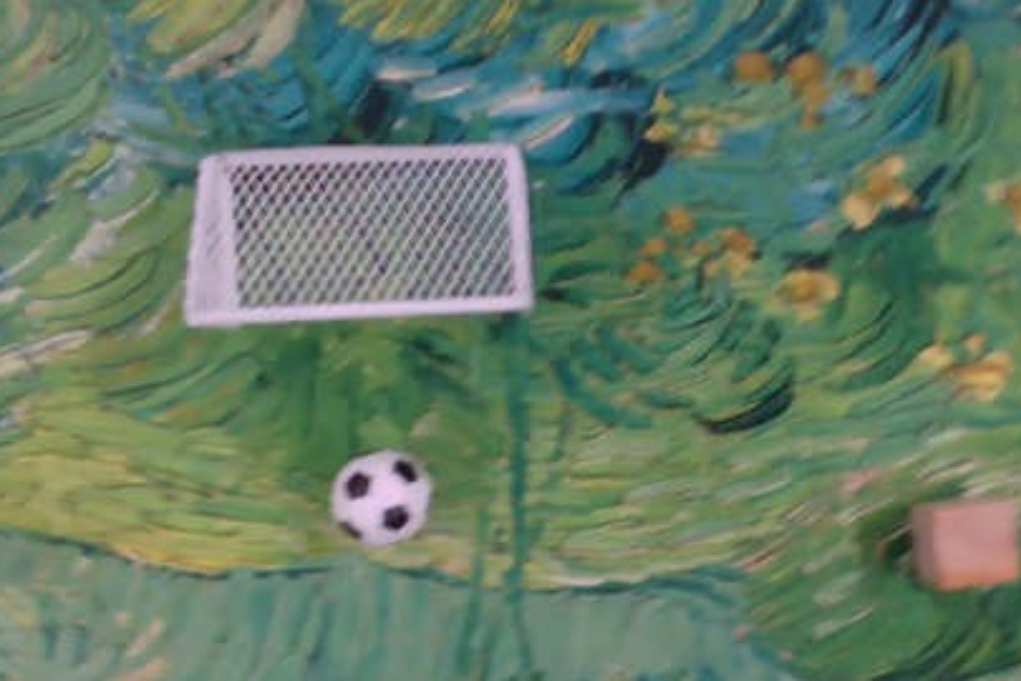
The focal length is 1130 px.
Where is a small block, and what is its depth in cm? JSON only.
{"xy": [966, 533], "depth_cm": 43.1}
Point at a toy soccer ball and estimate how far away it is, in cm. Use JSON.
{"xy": [384, 485], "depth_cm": 41.2}
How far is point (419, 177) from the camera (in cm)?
43.1
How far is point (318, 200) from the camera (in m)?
0.434
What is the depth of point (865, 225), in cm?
45.5
